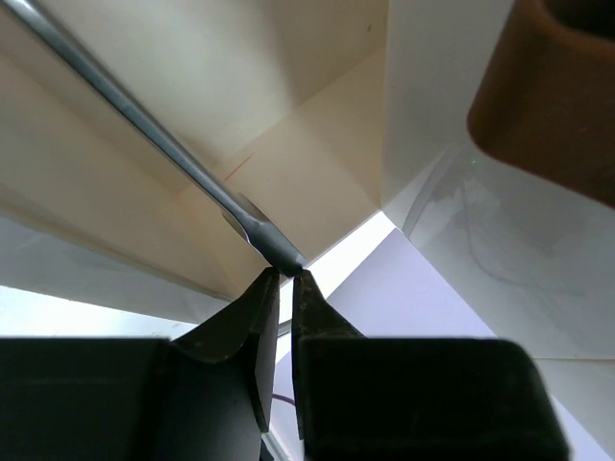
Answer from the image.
Q1. depth of pixel <133, 404>
Use mm. Digits only.
A1. 31

Q2. In this picture, how far from the camera is pixel <356, 206>? Use mm. Digits only.
A2. 167

Q3. Is pixel <30, 323> more in the foreground than pixel <368, 295>? (yes/no)
A3. yes

Q4. Can you tell if pixel <360, 81> is closer to the camera than pixel <185, 77>? (yes/no)
A4. no

Q5. What distance separates pixel <213, 95> from the camera? Use mm. Digits only.
A5. 152

Q6. how far away is pixel <368, 295> from pixel <30, 323>
Use mm. Digits only.
A6. 510

